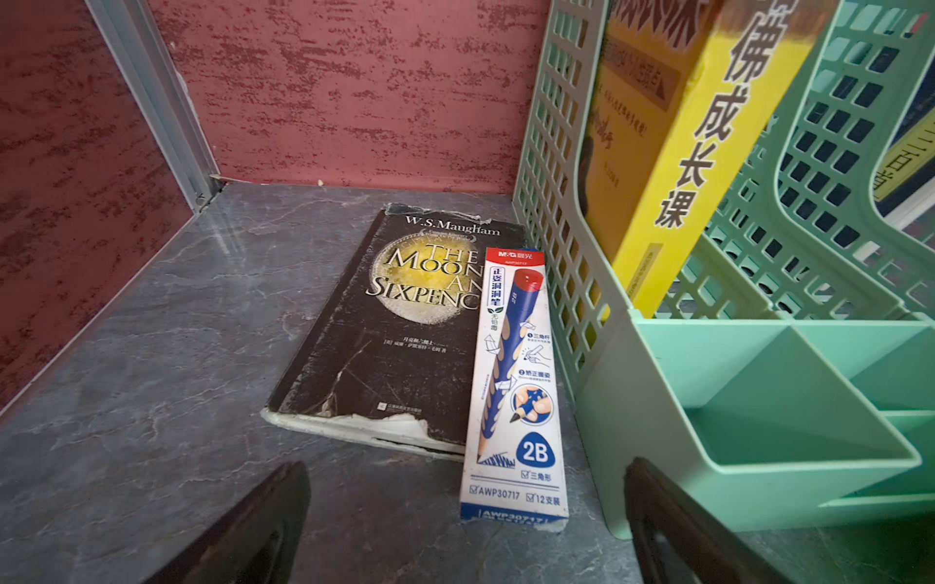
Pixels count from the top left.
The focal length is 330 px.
lateral correction for the basket at (800, 390): right
forward gripper travel left to the basket at (800, 390): 55 millimeters
